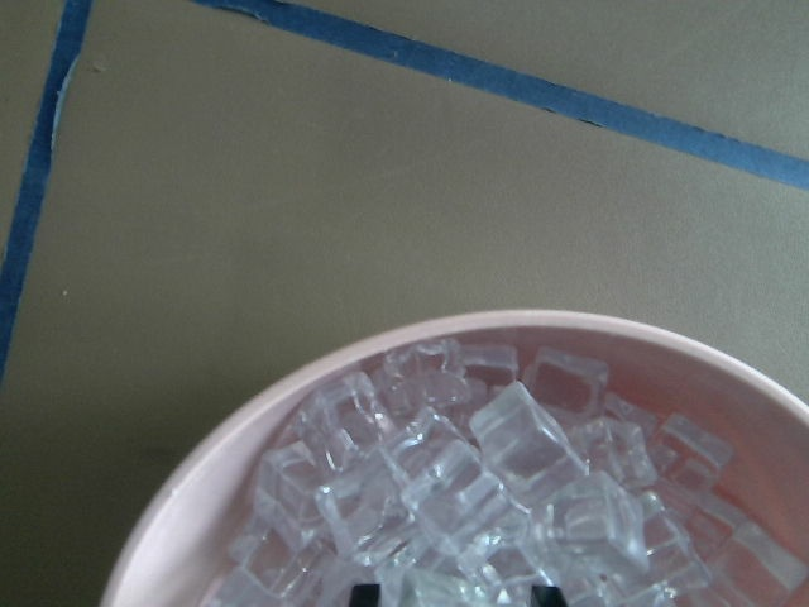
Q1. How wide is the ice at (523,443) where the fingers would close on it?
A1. 29 mm

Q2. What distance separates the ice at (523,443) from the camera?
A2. 162 mm

